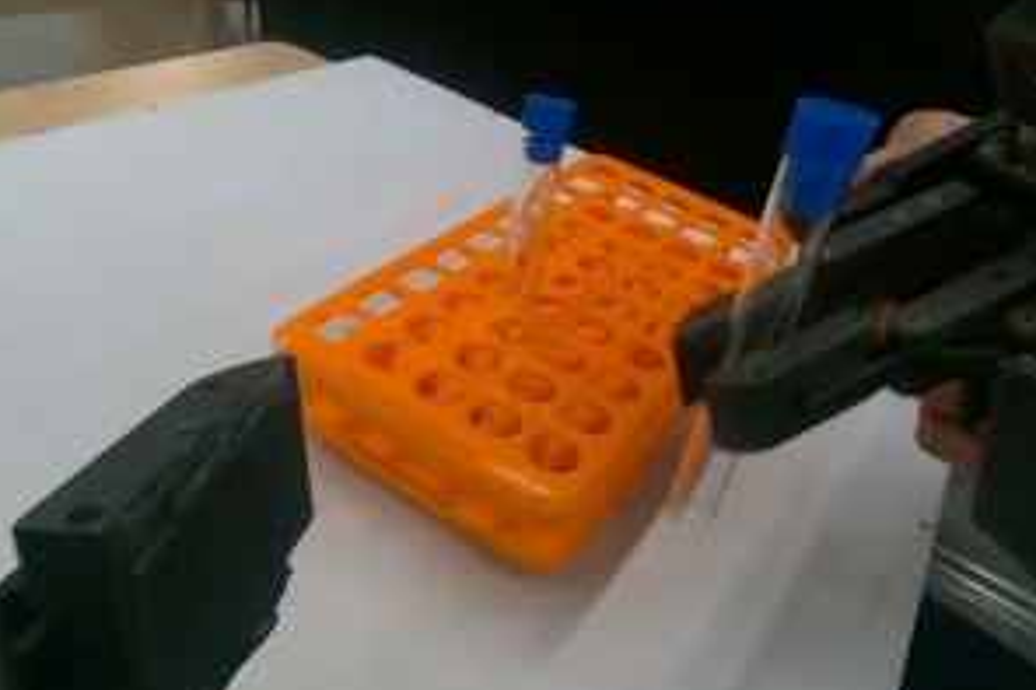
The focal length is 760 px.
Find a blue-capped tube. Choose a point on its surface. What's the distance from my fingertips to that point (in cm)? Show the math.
Where the fingertips would meet: at (630, 391), depth: about 11.2 cm
Blue-capped tube: at (544, 106), depth: about 24.8 cm
Forward = object depth - fingertip depth = 24.8 - 11.2 = 13.6 cm
Right of the fingertips: about -1.6 cm
Down from the fingertips: about -9.1 cm
Total distance = sqrt(forward^2 + right^2 + down^2) = sqrt(13.6^2 + (-1.6)^2 + (-9.1)^2) = 16.4 cm
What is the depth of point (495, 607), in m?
0.251
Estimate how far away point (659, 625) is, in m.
0.259
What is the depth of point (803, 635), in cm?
26.8
